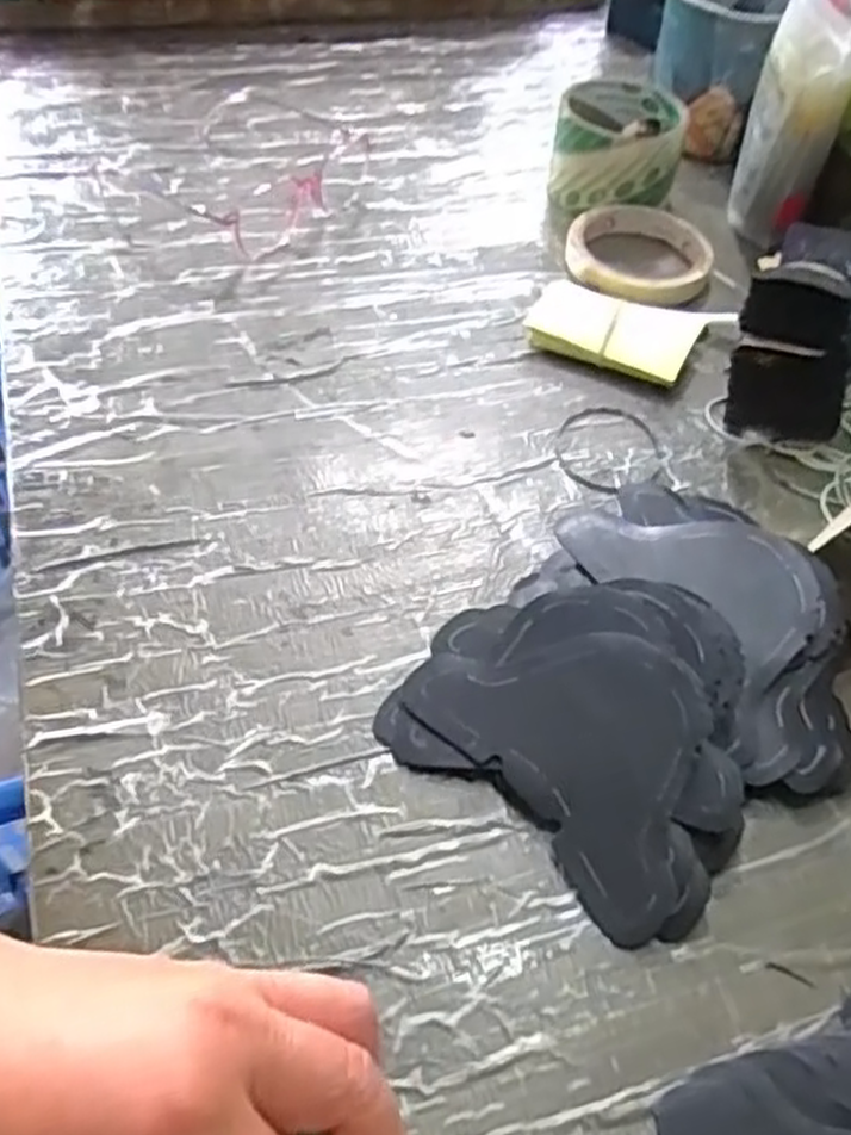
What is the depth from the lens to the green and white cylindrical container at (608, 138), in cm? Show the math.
Edge pixels: (552, 143), (684, 142)
Real size across the view ≈ 9.1 cm
Size in the image = √((684 - 552)² + (143 - 142)²) = 132 px
Focal length ≈ 960 px
Depth = focal length · real size / size in the image = 960 · 9.1 / 132 = 66.2 cm
